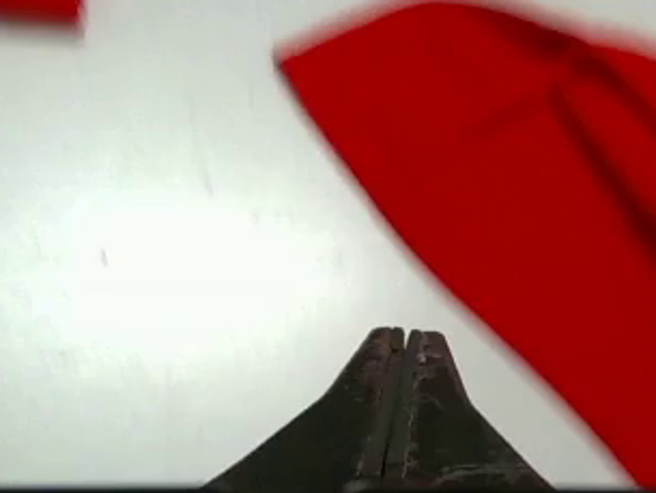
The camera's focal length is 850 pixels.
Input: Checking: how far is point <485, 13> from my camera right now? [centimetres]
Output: Approximately 51.8 centimetres.
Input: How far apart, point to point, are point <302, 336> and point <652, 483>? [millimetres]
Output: Estimated: 232 millimetres.
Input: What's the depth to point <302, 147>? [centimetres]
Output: Roughly 47.3 centimetres from the viewpoint.
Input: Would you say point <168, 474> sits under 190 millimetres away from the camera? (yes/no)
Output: no
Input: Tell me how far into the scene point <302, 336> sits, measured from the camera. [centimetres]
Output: Depth: 45.2 centimetres.
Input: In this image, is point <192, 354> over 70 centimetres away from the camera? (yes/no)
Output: no
